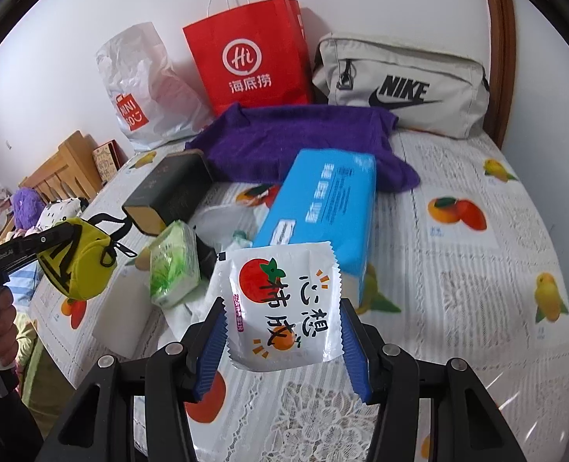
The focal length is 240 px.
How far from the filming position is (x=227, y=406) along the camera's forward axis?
151 millimetres

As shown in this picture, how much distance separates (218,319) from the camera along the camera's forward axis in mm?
97

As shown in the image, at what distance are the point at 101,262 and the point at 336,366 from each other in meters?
0.216

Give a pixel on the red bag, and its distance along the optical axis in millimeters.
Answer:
(248, 51), 382 millimeters

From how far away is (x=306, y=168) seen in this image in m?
0.239

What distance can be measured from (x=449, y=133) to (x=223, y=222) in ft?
1.411

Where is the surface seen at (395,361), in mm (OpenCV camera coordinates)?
(38, 45, 67)

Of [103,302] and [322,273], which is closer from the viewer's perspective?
[322,273]

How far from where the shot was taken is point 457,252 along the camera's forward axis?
0.203 m

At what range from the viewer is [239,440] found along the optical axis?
129mm

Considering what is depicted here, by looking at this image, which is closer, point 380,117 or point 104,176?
point 380,117

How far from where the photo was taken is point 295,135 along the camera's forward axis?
40.6 cm

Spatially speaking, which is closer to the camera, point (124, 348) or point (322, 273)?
point (322, 273)

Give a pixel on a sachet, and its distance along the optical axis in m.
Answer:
(282,308), 0.107 m

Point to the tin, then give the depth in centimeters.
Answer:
(168, 193), 26.9 centimeters

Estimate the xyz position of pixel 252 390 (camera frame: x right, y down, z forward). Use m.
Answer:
(-0.025, 0.127, 0.159)

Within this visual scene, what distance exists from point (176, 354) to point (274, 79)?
1.654ft

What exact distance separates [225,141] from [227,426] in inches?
18.25

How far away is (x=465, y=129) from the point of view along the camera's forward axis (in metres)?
0.333

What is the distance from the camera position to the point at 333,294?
0.376ft
